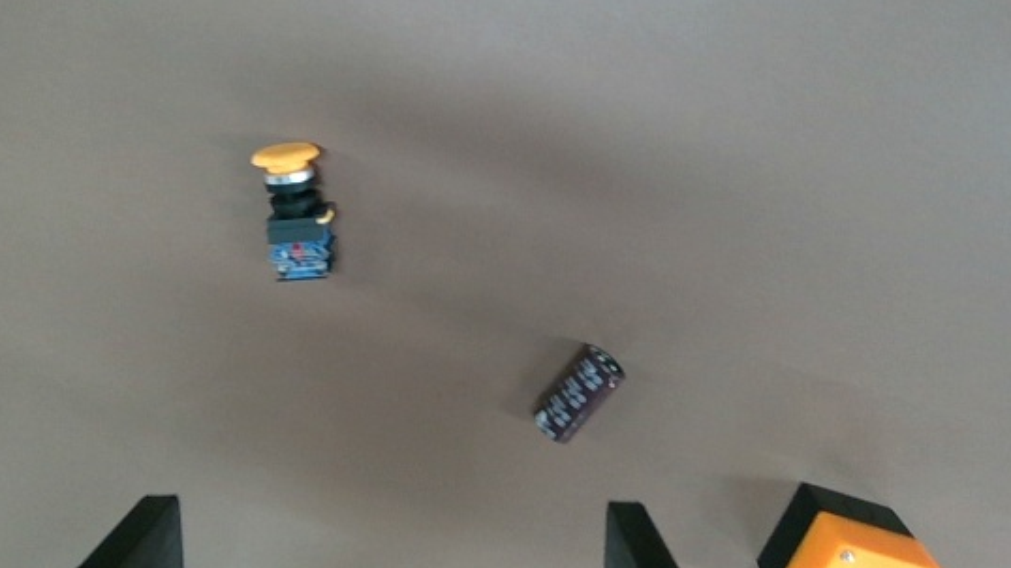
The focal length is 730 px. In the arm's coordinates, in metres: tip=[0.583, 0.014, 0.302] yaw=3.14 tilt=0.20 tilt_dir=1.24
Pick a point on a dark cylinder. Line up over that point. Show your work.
Dark cylinder: pixel (591, 375)
Going straight down, the gripper lands at: (457, 203)
Gap right in the image: about 0.085 m
Gap up in the image: about -0.107 m
Image right, in the arm's axes = (cos(yaw), sin(yaw)) = (cos(3.14), sin(3.14)) = (-1.000, 0.002)
Image up, in the arm's axes = (-sin(yaw), cos(yaw)) = (-0.002, -1.000)
Move = gap right * image right + gap up * image up = 0.085 * (-1.000, 0.002) + (-0.107) * (-0.002, -1.000) = (-0.085, 0.107) m
Target = tip + move = (0.583, 0.014) + (-0.085, 0.107) = (0.498, 0.121) m
Distance to move = sqrt((-0.085)^2 + 0.107^2) = 0.137 m
Already lined up (within 0.02 m)? 0.137 >= 0.02, so no
